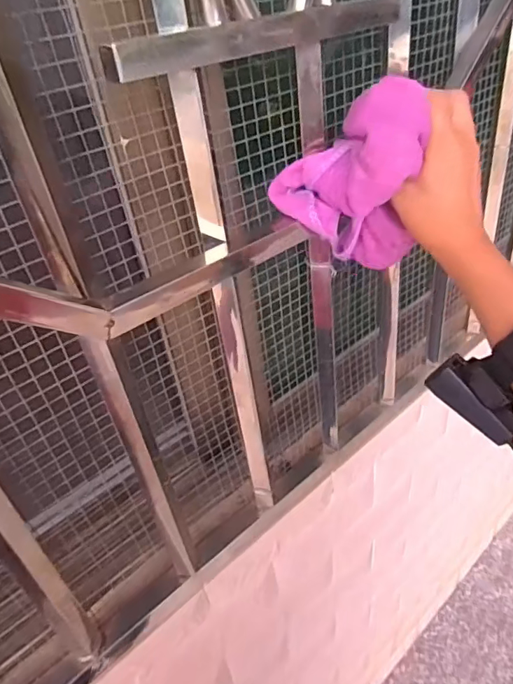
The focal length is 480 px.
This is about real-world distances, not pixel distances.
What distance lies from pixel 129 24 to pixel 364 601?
987 millimetres

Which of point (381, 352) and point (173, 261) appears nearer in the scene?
point (173, 261)

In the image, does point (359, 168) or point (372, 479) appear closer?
point (359, 168)

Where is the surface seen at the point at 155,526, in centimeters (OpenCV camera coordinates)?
(-10.6, 19.5, 52.0)

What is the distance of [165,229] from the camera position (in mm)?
364

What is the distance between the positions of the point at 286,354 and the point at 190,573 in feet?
0.821

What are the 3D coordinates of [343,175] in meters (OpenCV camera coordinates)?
(0.067, -0.128, 0.367)

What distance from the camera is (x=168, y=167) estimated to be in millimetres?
346

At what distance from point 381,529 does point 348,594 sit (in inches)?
5.39

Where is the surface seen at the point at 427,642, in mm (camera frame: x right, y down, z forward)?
(473, 826, 1347)

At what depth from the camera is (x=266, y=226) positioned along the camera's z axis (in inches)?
16.35

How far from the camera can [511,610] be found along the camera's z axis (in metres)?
1.381

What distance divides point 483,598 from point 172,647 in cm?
124.7

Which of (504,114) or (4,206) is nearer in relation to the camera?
(4,206)

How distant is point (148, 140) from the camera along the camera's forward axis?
32.8cm

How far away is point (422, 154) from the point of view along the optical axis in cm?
35.7

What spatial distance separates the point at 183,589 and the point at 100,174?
0.422 meters

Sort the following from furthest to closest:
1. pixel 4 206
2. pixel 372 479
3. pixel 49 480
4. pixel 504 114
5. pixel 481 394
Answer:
pixel 372 479 → pixel 504 114 → pixel 49 480 → pixel 481 394 → pixel 4 206

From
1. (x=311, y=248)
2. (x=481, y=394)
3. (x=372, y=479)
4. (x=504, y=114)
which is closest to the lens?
(x=481, y=394)

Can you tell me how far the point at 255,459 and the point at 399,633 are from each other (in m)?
1.008

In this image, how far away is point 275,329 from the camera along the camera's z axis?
489 mm

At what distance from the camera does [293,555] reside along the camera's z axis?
2.112ft

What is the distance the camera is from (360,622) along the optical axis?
97.1cm
